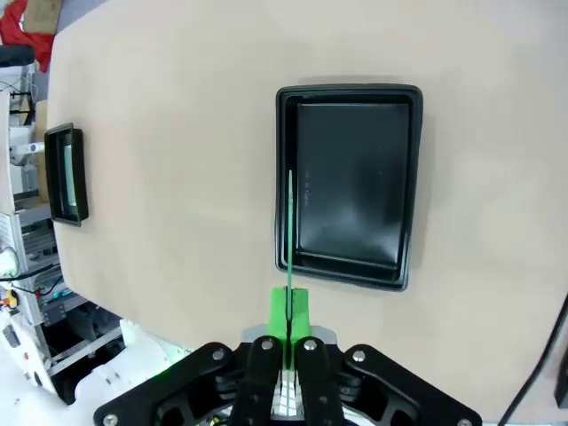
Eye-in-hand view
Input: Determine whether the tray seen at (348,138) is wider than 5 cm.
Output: Yes.
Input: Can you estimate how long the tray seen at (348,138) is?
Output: 19.0 cm.
